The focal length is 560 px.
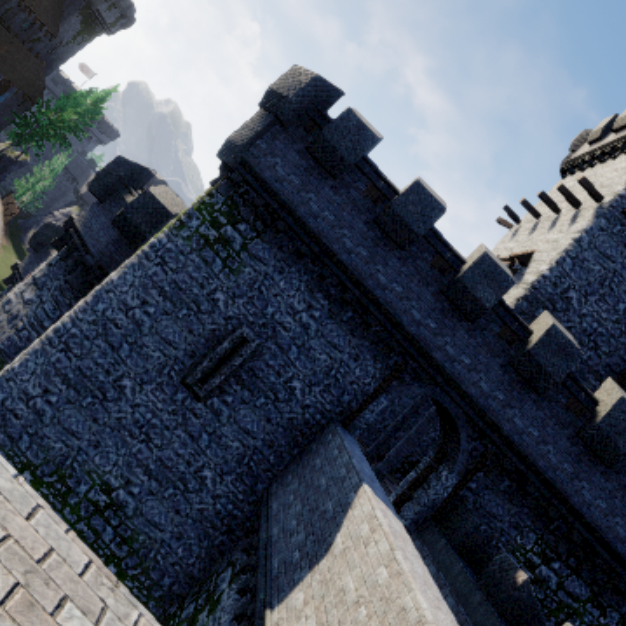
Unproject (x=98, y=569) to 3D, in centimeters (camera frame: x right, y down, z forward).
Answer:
(-83, 97, 241)

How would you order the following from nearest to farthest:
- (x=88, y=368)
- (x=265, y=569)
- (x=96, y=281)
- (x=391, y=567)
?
(x=391, y=567) → (x=265, y=569) → (x=88, y=368) → (x=96, y=281)

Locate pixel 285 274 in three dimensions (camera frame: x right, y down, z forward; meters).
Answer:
(-0.82, -1.27, 17.17)

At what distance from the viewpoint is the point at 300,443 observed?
17.4 meters

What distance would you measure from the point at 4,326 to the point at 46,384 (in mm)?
6251

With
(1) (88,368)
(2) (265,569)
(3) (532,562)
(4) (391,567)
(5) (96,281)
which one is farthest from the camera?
(5) (96,281)

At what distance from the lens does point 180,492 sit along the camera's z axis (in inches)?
679

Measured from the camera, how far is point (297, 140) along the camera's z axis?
1654cm

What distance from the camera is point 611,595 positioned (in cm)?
1812

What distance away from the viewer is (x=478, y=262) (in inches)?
652

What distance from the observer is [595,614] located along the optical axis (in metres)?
18.2

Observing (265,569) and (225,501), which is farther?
(225,501)

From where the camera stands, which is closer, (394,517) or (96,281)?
(394,517)

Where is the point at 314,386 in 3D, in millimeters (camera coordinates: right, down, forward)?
(102, 2075, 17377)

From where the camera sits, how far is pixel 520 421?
1736 cm

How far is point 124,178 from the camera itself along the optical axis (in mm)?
22196

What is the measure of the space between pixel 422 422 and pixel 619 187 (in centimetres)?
1317

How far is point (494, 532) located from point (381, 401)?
5262 mm

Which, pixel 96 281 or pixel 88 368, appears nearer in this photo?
pixel 88 368

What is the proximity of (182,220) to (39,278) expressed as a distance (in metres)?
8.61

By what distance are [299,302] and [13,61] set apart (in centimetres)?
4920

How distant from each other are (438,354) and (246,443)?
20.5 ft

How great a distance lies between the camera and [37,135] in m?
55.5
